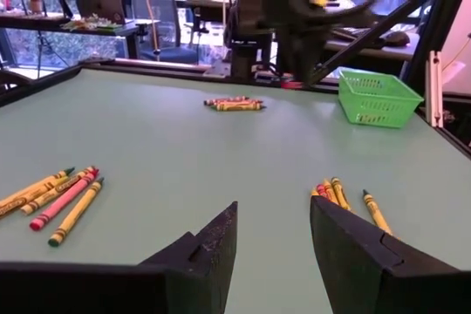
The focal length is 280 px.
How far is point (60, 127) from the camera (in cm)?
39.9
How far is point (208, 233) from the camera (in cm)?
7.3
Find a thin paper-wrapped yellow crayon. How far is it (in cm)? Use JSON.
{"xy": [58, 238], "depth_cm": 22.1}
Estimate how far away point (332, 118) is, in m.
0.496
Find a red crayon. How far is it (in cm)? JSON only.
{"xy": [51, 212], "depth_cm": 24.7}
